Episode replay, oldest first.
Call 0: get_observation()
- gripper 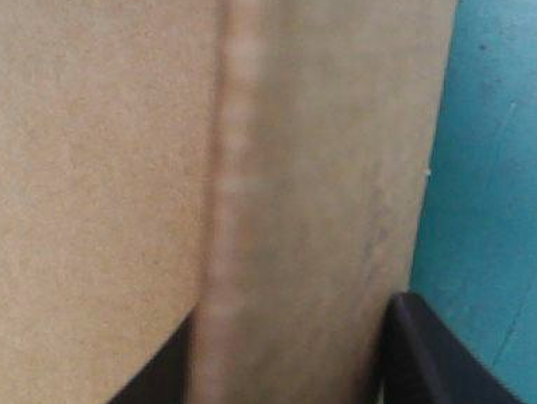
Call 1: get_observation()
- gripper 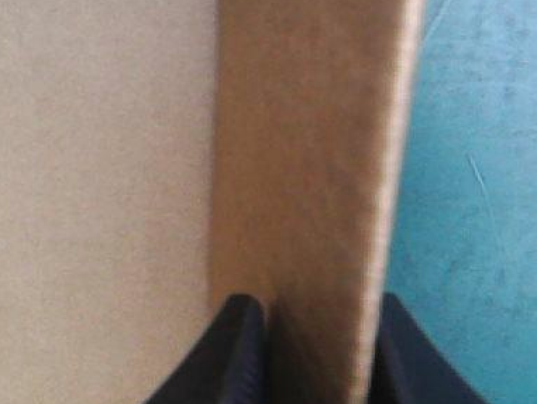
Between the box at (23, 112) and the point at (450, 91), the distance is 0.11 m.
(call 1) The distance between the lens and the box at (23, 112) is 0.19 m.
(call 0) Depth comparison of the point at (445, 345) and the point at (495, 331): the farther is the point at (495, 331).
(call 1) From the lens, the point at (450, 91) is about 0.18 m away.
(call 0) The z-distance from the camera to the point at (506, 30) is 0.20 m.
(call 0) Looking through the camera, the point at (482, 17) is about 0.20 m away.
